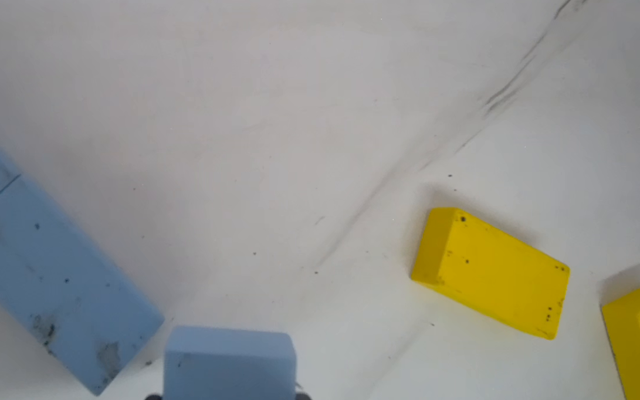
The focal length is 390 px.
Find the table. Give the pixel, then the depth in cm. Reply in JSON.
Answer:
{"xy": [217, 5], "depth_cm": 14.4}

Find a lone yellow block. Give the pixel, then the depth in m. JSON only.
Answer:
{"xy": [492, 273], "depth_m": 0.172}

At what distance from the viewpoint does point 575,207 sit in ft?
0.712

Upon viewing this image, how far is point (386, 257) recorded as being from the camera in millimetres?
169

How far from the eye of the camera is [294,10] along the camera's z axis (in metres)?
0.158

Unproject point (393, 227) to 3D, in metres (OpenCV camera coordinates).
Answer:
(0.027, 0.010, 0.171)

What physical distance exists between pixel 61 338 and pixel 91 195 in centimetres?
4.4

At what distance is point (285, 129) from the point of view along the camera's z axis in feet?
0.499

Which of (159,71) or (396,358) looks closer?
(159,71)

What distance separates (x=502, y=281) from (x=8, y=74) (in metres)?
0.193

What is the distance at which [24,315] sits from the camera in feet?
0.316

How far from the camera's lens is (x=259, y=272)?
143mm

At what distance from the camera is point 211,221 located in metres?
0.136

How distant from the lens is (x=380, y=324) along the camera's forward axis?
16.5cm

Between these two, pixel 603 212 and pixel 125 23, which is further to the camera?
pixel 603 212

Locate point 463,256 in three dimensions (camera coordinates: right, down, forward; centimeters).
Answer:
(5.1, 2.0, 16.7)

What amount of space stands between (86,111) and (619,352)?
249 millimetres

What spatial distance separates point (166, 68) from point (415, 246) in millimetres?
118

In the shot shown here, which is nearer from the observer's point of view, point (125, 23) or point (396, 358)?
point (125, 23)
